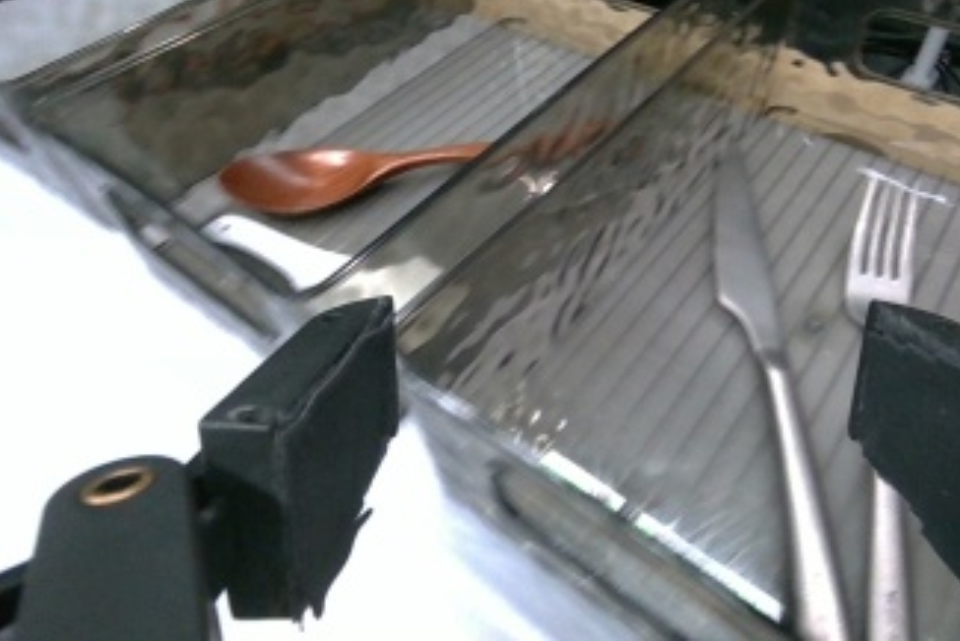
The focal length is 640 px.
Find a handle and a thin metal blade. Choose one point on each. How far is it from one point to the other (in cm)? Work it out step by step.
Handle: pixel (816, 577), depth ≈ 17.9 cm
Thin metal blade: pixel (742, 264), depth ≈ 25.6 cm
Gap in the image plane ≈ 9.0 cm
Depth gap = 25.6 - 17.9 = 7.7 cm
Straight-line distance = sqrt(gap in the image plane^2 + depth gap^2) = sqrt(9.0^2 + 7.7^2) = 11.8 cm
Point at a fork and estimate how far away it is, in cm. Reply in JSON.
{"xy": [881, 252], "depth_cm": 26.0}
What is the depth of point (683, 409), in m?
0.218
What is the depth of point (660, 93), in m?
0.216
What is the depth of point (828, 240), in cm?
26.7
